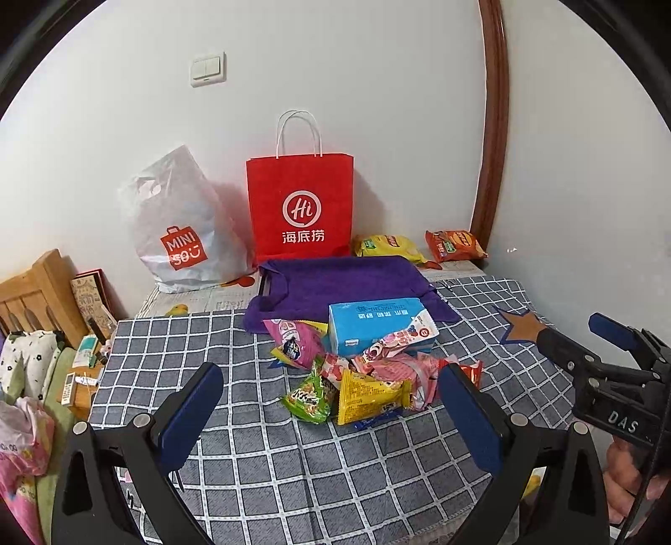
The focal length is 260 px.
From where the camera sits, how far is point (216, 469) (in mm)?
224

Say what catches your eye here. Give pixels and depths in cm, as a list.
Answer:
- fuzzy purple towel (340, 281): 57.3 cm
- grey checked cloth (294, 470): 22.9 cm
- slack white plastic bag (180, 227): 45.6 cm

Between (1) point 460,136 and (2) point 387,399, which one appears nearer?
(2) point 387,399

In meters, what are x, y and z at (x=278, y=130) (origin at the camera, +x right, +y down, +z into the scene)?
(-0.125, -0.385, 0.522)

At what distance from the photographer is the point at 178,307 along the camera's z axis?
0.487 metres

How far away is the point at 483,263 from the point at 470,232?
0.391ft

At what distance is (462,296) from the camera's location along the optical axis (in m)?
0.529

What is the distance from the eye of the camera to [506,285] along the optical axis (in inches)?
22.73

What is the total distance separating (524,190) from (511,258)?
8.44 inches

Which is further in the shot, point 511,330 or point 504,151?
point 504,151

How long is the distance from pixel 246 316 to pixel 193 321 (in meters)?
0.112

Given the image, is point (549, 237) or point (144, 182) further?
point (549, 237)

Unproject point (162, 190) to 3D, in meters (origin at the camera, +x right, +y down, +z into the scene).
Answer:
(-0.317, -0.191, 0.383)

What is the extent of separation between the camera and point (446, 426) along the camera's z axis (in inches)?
10.80

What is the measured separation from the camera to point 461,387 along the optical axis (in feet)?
0.276

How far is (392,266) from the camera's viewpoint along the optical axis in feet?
2.011

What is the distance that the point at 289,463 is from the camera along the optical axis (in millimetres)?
238

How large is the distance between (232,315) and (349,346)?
0.234 meters
